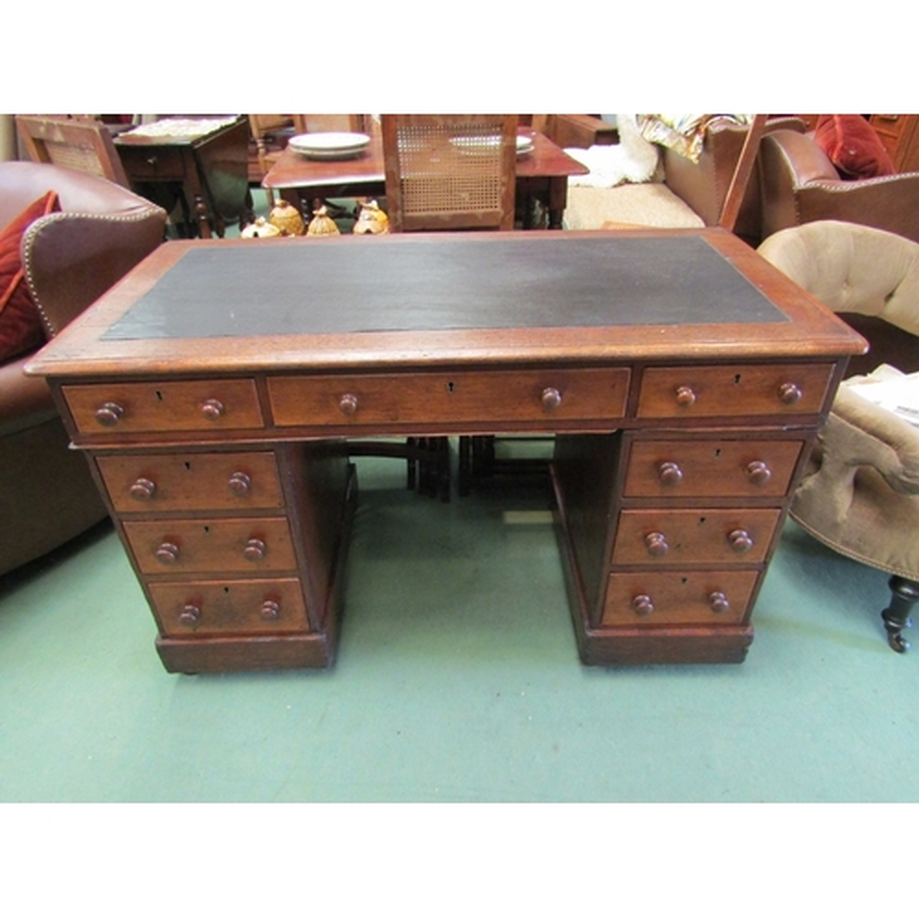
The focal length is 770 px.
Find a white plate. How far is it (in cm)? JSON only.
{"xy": [329, 144], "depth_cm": 238.5}
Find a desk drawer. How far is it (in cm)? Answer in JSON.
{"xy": [449, 397], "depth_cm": 132.6}
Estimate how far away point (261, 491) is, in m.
1.43
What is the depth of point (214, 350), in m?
1.28
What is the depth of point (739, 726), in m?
1.56
